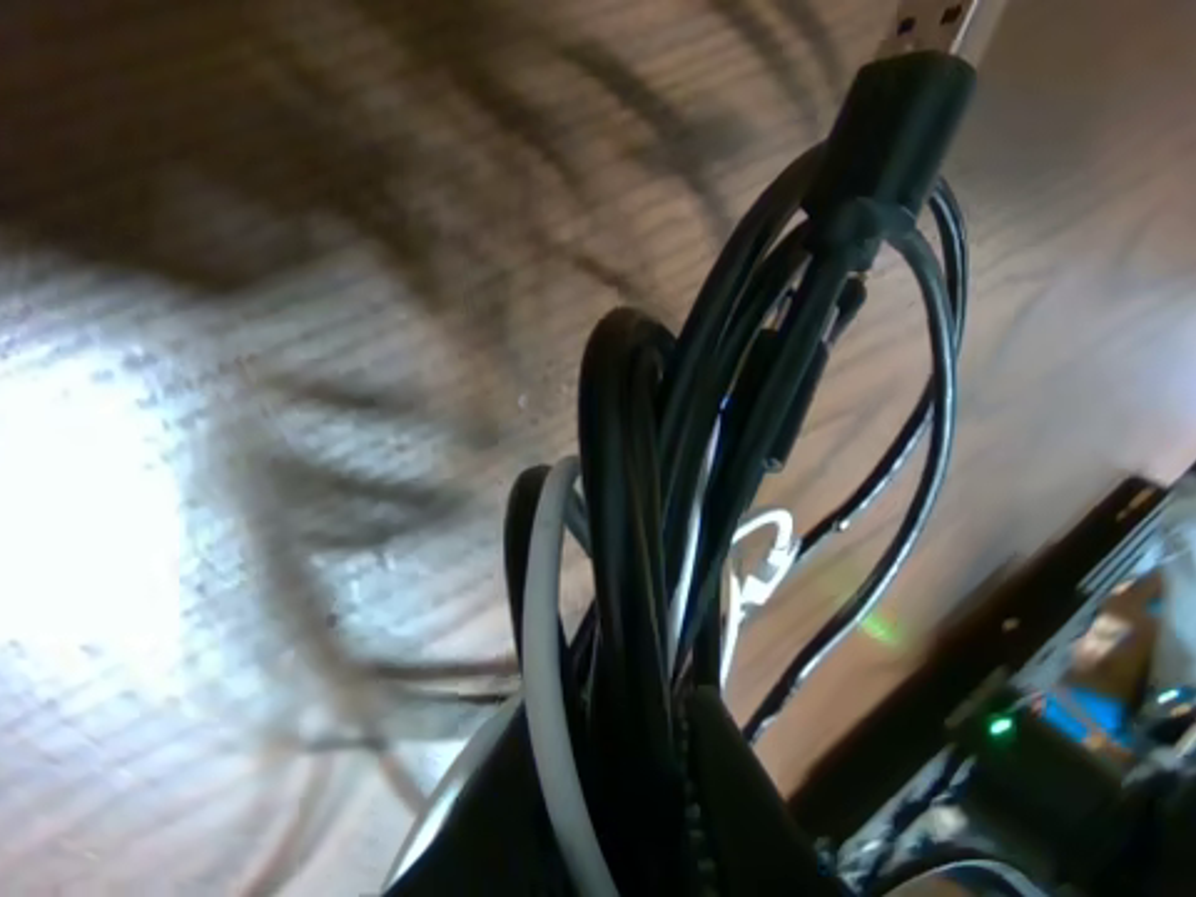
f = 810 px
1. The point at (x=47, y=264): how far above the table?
0.0cm
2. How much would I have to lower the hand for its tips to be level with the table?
6.9cm
